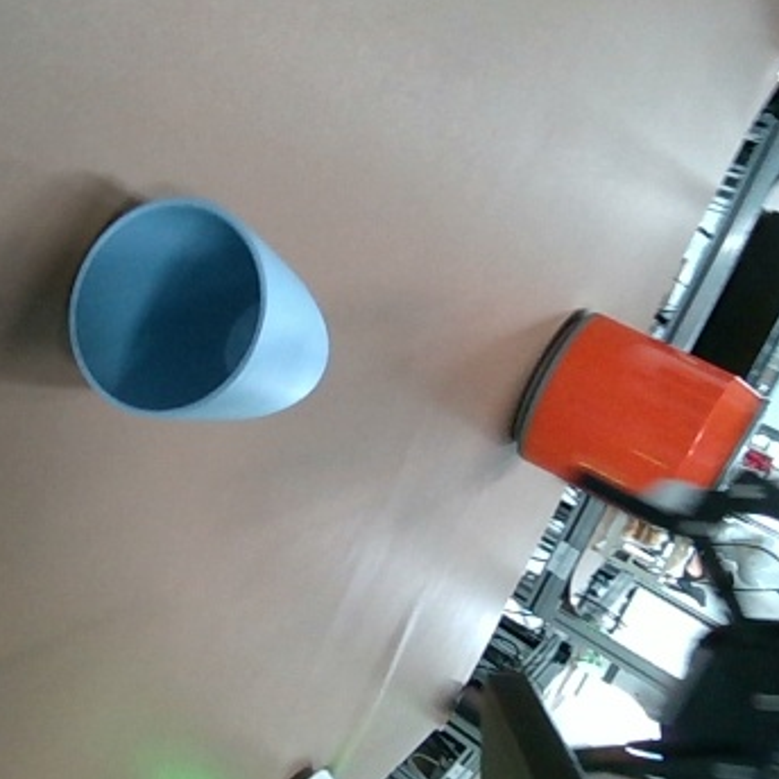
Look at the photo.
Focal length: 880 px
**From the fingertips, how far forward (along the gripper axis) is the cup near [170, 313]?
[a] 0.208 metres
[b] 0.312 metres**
[a]

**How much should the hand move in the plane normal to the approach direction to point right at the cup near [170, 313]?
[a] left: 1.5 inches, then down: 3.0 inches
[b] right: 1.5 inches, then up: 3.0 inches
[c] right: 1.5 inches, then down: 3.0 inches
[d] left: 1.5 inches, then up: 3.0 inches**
[d]

